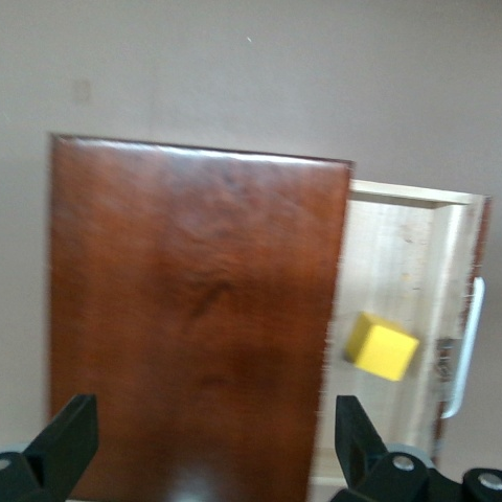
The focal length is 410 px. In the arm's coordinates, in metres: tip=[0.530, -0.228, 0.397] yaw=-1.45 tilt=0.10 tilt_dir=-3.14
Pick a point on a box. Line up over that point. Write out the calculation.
Box: at (199, 303)
Where the gripper would land: (233, 284)
Offset right in the image ≈ -0.030 m
Offset up in the image ≈ -0.016 m
Image right, in the arm's axes = (cos(yaw), sin(yaw)) = (cos(-1.45), sin(-1.45)) = (0.121, -0.993)
Image up, in the arm's axes = (-sin(yaw), cos(yaw)) = (0.993, 0.121)
Move = offset right × image right + offset up × image up = -0.030 × (0.121, -0.993) + (-0.016) × (0.993, 0.121) = (-0.020, 0.028) m
Target = tip + move = (0.530, -0.228) + (-0.020, 0.028) = (0.510, -0.200) m
Length of the move = √((-0.020)² + 0.028²) = 0.034 m
Lined up already (within 0.02 m)? 0.034 ≥ 0.02, so no
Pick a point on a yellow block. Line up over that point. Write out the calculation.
Yellow block: at (382, 347)
Where the gripper would land: (233, 284)
Offset right in the image ≈ 0.147 m
Offset up in the image ≈ -0.078 m
Image right, in the arm's axes = (cos(yaw), sin(yaw)) = (cos(-1.45), sin(-1.45)) = (0.121, -0.993)
Image up, in the arm's axes = (-sin(yaw), cos(yaw)) = (0.993, 0.121)
Move = offset right × image right + offset up × image up = 0.147 × (0.121, -0.993) + (-0.078) × (0.993, 0.121) = (-0.060, -0.155) m
Target = tip + move = (0.530, -0.228) + (-0.060, -0.155) = (0.470, -0.383) m
Length of the move = √((-0.060)² + (-0.155)²) = 0.166 m
Lined up already (within 0.02 m)? 0.166 ≥ 0.02, so no
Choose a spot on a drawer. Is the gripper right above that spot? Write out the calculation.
Drawer: at (407, 251)
Where the gripper would land: (233, 284)
Offset right in the image ≈ 0.187 m
Offset up in the image ≈ 0.010 m
Image right, in the arm's axes = (cos(yaw), sin(yaw)) = (cos(-1.45), sin(-1.45)) = (0.121, -0.993)
Image up, in the arm's axes = (-sin(yaw), cos(yaw)) = (0.993, 0.121)
Move = offset right × image right + offset up × image up = 0.187 × (0.121, -0.993) + 0.010 × (0.993, 0.121) = (0.033, -0.184) m
Target = tip + move = (0.530, -0.228) + (0.033, -0.184) = (0.563, -0.412) m
Length of the move = √(0.033² + (-0.184)²) = 0.187 m
Lined up (within 0.02 m)? 0.187 ≥ 0.02, so no
